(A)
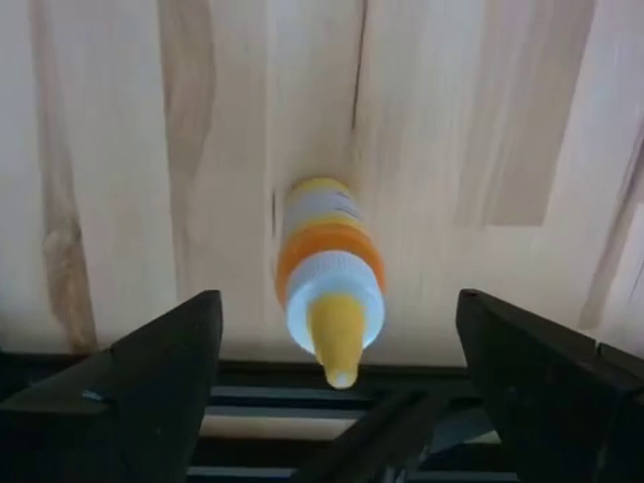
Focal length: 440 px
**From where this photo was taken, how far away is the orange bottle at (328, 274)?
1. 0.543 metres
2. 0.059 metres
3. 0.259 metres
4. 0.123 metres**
4.

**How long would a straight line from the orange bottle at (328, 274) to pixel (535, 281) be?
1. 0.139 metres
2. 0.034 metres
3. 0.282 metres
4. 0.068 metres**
1.

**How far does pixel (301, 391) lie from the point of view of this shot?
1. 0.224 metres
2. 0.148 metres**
1.

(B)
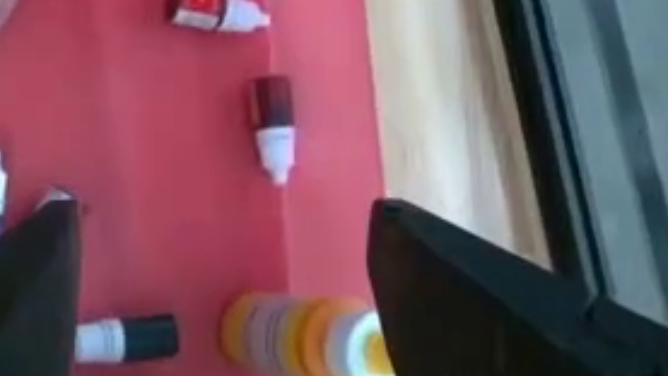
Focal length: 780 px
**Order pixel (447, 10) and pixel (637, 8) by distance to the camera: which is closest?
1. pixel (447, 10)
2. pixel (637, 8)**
1.

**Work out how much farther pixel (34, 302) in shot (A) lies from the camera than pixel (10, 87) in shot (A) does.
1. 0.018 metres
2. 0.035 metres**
2.

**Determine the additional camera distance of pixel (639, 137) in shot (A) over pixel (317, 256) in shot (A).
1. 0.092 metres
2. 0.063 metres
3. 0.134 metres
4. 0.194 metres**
2.

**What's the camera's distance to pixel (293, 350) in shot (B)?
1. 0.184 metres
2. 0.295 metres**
2.

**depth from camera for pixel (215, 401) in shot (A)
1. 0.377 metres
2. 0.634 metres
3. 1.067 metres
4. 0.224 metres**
4.

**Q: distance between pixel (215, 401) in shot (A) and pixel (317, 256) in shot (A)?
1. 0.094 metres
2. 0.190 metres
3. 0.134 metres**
3.

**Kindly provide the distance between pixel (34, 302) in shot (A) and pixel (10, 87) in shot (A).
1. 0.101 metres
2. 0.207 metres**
1.

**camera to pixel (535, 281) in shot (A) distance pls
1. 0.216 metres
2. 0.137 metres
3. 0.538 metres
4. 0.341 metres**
1.

